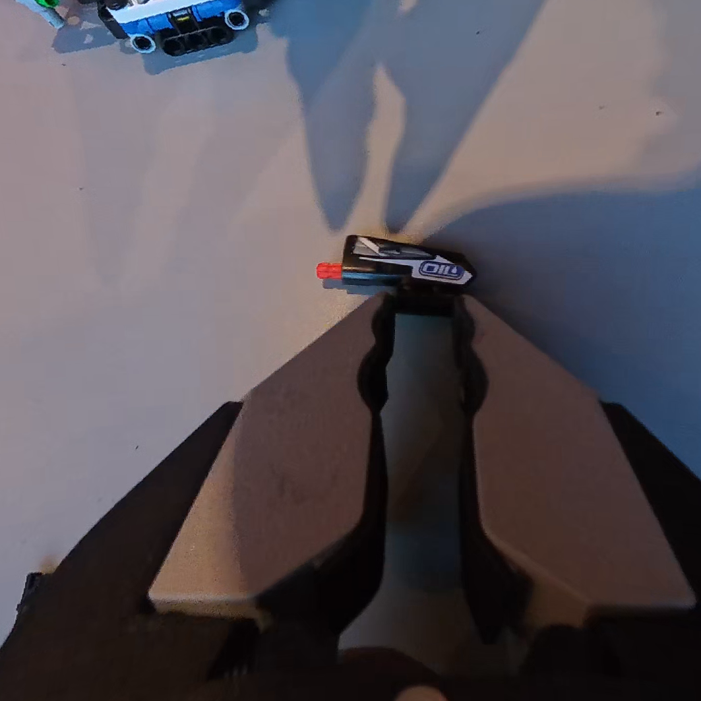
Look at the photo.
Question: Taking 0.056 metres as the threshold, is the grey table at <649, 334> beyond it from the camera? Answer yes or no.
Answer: yes

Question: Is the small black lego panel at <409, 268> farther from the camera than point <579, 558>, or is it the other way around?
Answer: small black lego panel at <409, 268>

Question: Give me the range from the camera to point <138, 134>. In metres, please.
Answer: 0.190

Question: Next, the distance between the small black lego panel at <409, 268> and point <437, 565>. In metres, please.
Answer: 0.081

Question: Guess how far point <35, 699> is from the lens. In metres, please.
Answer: 0.060

